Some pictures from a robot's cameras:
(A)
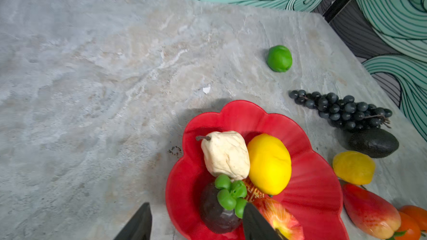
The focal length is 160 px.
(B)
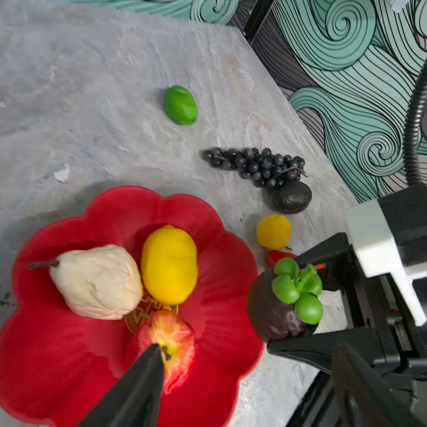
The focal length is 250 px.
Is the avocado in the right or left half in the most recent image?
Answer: right
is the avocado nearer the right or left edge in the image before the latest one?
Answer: right
